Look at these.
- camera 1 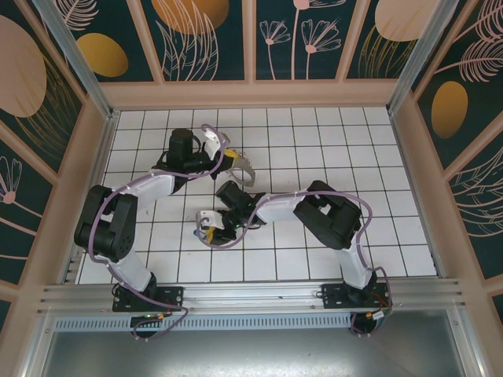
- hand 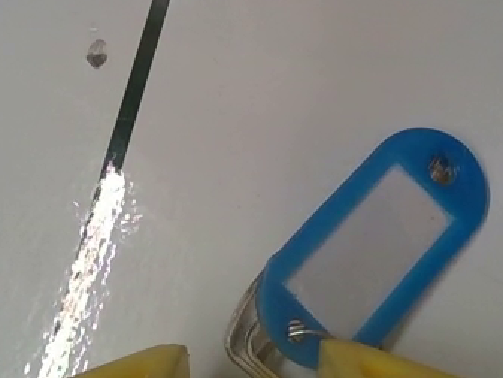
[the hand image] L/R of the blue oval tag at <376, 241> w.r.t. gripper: right
